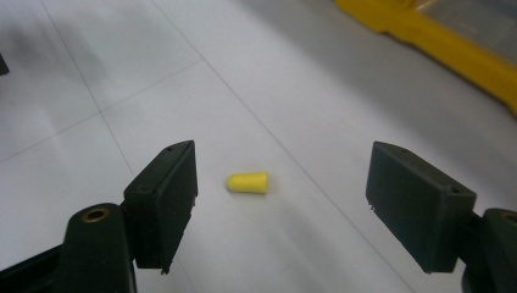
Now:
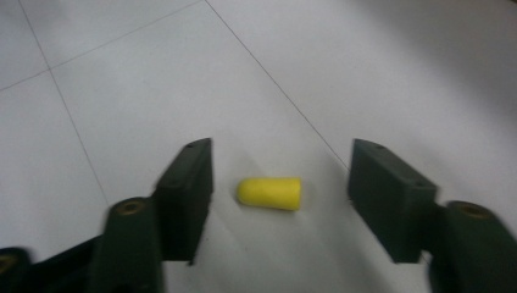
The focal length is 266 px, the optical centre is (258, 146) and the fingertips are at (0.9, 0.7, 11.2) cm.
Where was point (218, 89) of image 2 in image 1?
[214, 119]
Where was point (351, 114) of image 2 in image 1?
[303, 130]
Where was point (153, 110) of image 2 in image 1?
[171, 135]
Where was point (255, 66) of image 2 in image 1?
[239, 103]
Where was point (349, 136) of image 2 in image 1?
[301, 144]
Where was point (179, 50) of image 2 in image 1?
[187, 95]
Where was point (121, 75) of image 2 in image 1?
[149, 113]
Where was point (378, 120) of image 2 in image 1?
[321, 133]
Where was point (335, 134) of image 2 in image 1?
[292, 144]
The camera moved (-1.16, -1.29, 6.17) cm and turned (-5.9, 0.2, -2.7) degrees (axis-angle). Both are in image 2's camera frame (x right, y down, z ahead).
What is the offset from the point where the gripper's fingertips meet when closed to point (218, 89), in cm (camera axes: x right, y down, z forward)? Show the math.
Same point in image 1: (214, 119)
Lens distortion: small
With the camera's turn undone = (214, 119) rotated by (5.9, -0.2, 2.7) degrees = (214, 89)
Parallax in x = 214 − 218 = -4 px, too small to triangulate
Estimated depth ≈ 13.2 cm
Right of the camera = (x − centre x) × depth / focal length = (218 − 258) × 13.2 / 266 = -2.0 cm
Down from the camera = (y − centre y) × depth / focal length = (89 − 146) × 13.2 / 266 = -2.8 cm
From the fingertips = (right, down, depth) − fingertips = (-2.0, -2.8, 13.2) − (0.9, 0.7, 11.2) = (-2.9, -3.5, 2.0) cm
Between the fingers? no
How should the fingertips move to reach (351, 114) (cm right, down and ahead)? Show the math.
Same point in image 1: (303, 130)
Lens distortion: small
With the camera's turn undone = (303, 130) rotated by (5.9, -0.2, 2.7) degrees = (304, 104)
Parallax in x = 304 − 351 = -47 px
Pixels from centre = 304 − 258 = 46 px
Depth = (focal length × move right − pixels from centre × move ahead) / parallax = (266 × (-1.16) − 46 × 6.17) / (-47) = (-308.56 − 283.82) / (-47) = -592.38 / (-47) = 12.6 cm
Right of the camera = (x − centre x) × depth / focal length = (351 − 258) × 12.6 / 266 = 4.4 cm
Down from the camera = (y − centre y) × depth / focal length = (114 − 146) × 12.6 / 266 = -1.5 cm
From the fingertips = (right, down, depth) − fingertips = (4.4, -1.5, 12.6) − (0.9, 0.7, 11.2) = (3.5, -2.2, 1.4) cm
Between the fingers? no
